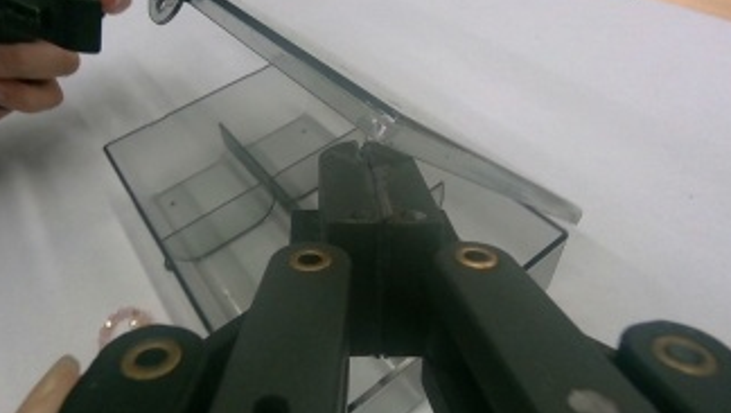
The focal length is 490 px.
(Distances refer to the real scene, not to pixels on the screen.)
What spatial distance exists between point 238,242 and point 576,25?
0.927 ft

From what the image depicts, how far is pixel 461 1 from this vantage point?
396mm

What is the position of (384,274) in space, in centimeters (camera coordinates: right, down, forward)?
(0.3, 1.1, 8.1)

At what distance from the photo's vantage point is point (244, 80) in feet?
0.874

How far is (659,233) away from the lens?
0.773 feet

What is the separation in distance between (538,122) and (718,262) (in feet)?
0.369

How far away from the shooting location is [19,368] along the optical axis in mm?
211

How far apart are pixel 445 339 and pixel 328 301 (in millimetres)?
21

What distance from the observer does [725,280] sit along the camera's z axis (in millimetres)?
218

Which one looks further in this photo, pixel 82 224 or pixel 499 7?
pixel 499 7

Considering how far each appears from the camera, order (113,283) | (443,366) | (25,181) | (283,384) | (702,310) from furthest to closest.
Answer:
(25,181) → (113,283) → (702,310) → (443,366) → (283,384)

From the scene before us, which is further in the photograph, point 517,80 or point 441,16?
point 441,16

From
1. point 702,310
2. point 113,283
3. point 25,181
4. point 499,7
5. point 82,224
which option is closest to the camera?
point 702,310

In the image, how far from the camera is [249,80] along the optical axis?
0.881 feet

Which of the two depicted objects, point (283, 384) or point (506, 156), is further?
point (506, 156)

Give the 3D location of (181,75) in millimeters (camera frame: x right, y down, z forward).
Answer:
(-140, -100, 359)

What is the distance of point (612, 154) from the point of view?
0.271 m

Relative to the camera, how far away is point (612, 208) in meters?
0.247

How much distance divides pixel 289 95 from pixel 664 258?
210 mm

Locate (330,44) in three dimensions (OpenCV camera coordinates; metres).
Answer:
(-0.027, -0.125, 0.370)

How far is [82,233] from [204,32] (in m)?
0.215

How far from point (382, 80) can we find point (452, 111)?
0.190ft

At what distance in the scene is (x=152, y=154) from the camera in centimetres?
25.7
